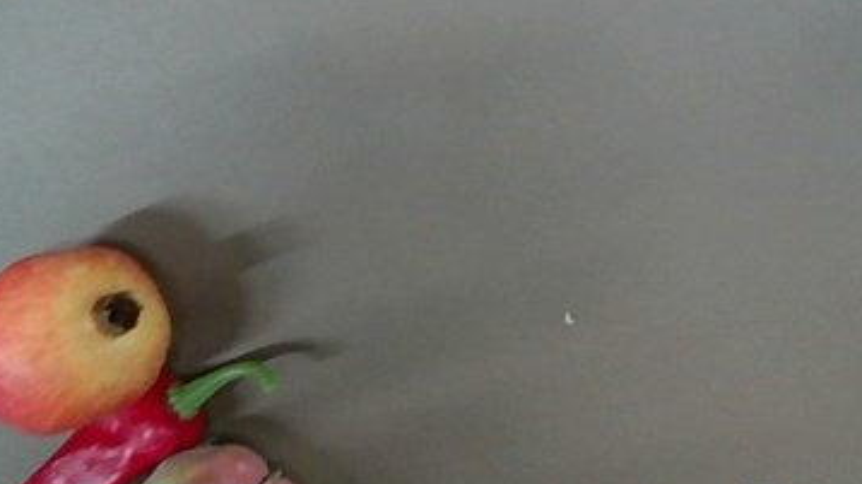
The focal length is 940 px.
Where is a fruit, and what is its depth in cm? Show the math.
Pixel: (66, 335)
Opposite edges: (27, 259), (97, 418)
Apparent span = √((97 − 27)² + (418 − 259)²) = 174 px
Real span ≈ 6.7 cm
Depth = focal length × real span / apparent span = 940 × 6.7 / 174 = 36.2 cm
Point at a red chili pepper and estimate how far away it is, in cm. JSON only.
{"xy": [124, 444], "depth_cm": 40.5}
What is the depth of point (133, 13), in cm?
38.8
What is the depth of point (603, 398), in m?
0.425
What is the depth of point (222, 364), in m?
0.428
